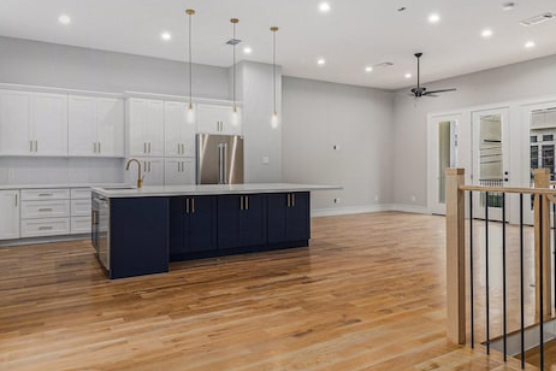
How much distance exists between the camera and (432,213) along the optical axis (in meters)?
9.67

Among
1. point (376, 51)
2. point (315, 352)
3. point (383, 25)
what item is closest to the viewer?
point (315, 352)

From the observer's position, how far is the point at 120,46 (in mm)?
6532

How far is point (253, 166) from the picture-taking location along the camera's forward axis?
7.71 m

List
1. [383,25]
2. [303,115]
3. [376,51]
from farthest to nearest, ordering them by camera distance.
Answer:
1. [303,115]
2. [376,51]
3. [383,25]

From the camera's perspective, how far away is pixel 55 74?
6338 millimetres

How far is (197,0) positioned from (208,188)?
2.33 meters

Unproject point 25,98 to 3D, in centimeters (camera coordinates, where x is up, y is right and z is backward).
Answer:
(133, -384, -576)

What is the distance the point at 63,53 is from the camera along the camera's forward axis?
6.38 m

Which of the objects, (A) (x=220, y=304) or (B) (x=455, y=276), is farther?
(A) (x=220, y=304)

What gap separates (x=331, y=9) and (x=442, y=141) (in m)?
5.51

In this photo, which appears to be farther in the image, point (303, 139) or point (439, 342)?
point (303, 139)

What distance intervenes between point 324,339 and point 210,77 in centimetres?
626

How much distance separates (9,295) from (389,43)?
251 inches

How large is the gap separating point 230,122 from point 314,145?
2608 millimetres

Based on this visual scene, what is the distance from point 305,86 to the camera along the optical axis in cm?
918

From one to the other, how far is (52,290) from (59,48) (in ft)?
15.0

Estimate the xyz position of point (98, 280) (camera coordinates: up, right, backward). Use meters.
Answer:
(-0.95, -1.81, -3.89)

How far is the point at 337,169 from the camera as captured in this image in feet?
32.1

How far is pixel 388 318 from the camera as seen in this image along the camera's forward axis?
3.03 metres

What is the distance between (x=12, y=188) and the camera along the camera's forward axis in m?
5.53

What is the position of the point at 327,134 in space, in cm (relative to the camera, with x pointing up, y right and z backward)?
(123, 117, -960)

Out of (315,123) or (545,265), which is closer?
(545,265)
